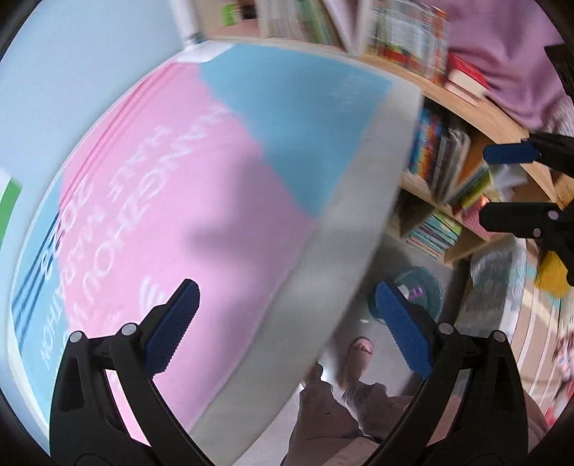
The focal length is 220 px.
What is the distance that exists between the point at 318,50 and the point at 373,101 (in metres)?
0.228

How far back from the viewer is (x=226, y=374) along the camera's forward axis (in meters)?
0.177

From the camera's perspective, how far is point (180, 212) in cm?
24.5

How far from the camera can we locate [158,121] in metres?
0.318

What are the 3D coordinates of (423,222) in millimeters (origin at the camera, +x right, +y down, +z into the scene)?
(544, -8, 773)

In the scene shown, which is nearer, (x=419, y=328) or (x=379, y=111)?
(x=419, y=328)

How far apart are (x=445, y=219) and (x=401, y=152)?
68.7 cm

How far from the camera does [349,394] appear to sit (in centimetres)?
60.7

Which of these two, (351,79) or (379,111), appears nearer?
(379,111)

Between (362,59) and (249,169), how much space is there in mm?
417

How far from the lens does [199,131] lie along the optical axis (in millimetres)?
297

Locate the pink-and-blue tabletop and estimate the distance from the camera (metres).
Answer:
(187,201), 0.251 metres

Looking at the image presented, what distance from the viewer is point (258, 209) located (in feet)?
0.795

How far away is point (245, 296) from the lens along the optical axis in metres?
0.208

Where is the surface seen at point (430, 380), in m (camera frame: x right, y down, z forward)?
(0.042, 0.046, 0.042)

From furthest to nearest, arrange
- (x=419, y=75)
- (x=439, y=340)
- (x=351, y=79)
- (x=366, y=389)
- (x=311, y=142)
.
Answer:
(x=366, y=389) > (x=419, y=75) > (x=351, y=79) > (x=311, y=142) > (x=439, y=340)

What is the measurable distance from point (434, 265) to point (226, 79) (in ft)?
3.778

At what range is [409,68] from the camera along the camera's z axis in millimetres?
385
